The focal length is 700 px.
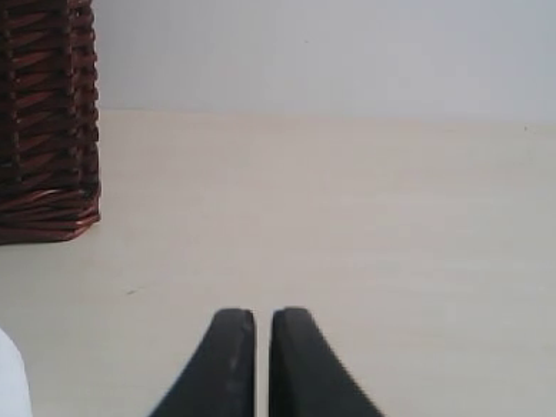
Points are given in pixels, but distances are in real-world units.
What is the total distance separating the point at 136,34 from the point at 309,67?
0.18m

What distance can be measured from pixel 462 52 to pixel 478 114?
2.91 inches

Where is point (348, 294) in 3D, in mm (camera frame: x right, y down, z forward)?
(46, 56, 467)

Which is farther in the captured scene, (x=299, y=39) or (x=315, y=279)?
(x=299, y=39)

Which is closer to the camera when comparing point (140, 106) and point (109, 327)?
point (109, 327)

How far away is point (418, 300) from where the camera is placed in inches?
18.47

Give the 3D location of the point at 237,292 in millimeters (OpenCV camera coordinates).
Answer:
(-26, 54, 460)

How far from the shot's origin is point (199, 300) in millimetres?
450

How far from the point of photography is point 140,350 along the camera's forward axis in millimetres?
406

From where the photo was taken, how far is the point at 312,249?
0.51 metres

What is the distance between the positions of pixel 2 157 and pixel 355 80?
38.8 cm

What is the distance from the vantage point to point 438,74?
72.0 centimetres

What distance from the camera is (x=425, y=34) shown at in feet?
2.29

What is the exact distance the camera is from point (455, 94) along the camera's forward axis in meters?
0.73

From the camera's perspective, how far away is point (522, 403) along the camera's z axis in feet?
1.30

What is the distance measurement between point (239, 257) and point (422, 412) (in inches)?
6.56

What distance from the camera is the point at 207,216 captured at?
1.771ft

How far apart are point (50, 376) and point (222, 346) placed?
312mm

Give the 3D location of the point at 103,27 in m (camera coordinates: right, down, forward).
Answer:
(-0.173, -0.179, 0.687)

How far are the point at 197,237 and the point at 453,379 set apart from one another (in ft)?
0.66

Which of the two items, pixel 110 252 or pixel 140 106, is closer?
pixel 110 252
